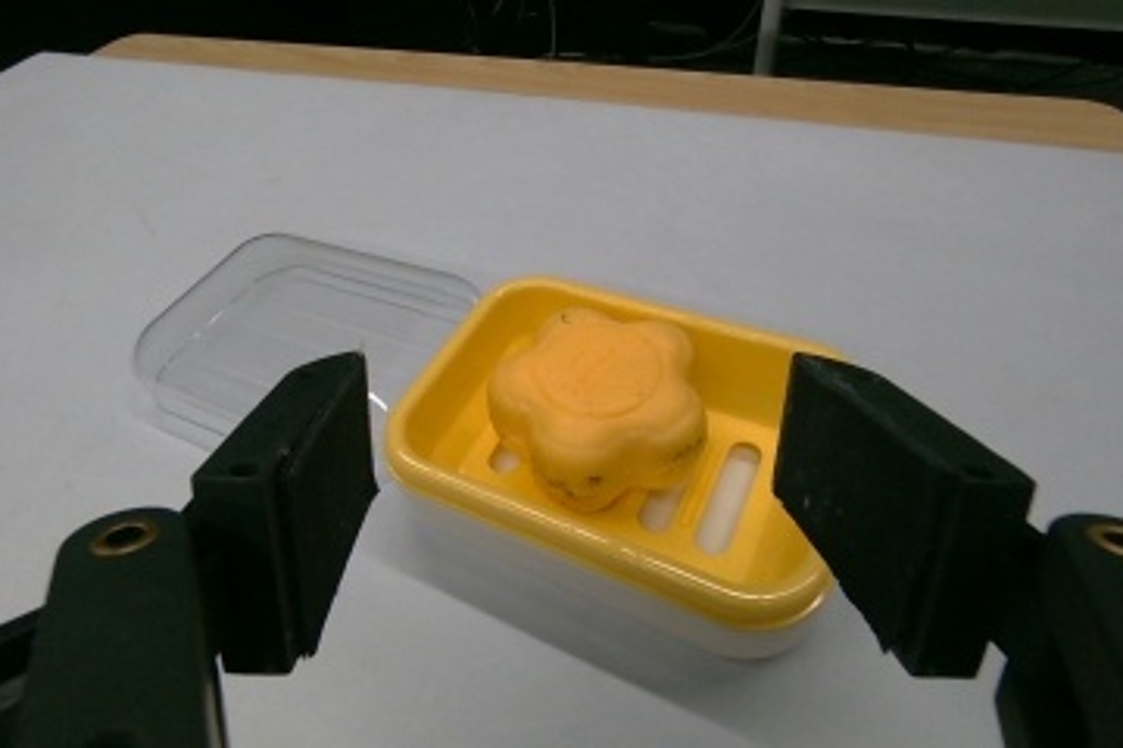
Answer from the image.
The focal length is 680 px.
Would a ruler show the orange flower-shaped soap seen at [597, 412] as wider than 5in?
Nope
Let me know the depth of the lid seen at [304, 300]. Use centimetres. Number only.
30.9
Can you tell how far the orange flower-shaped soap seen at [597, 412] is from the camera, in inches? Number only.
7.3
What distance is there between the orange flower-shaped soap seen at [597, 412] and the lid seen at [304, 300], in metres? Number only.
0.177
